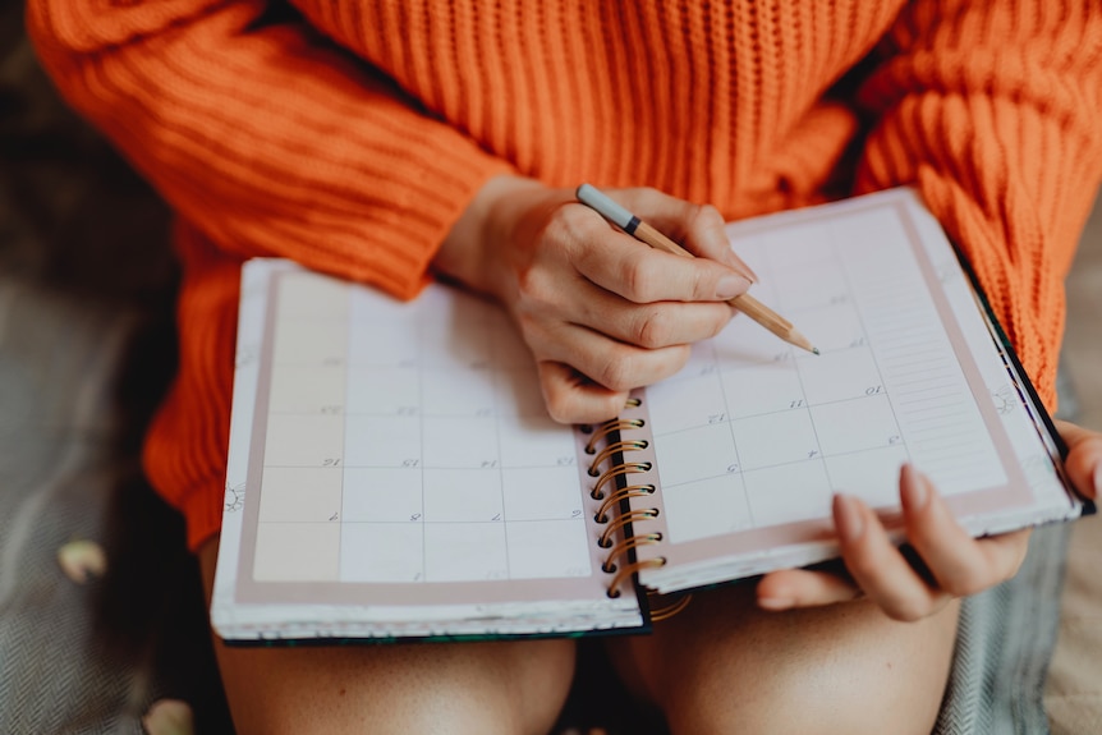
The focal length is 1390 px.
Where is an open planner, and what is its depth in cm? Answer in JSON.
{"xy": [633, 496], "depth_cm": 55.1}
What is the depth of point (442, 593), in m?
0.536
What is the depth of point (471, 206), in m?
0.630
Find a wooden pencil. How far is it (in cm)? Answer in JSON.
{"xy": [674, 248], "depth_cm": 55.5}
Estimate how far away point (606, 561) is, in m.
0.543
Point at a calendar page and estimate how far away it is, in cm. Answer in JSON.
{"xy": [839, 400], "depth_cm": 54.9}
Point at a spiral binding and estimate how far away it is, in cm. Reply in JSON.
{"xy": [619, 497], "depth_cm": 55.3}
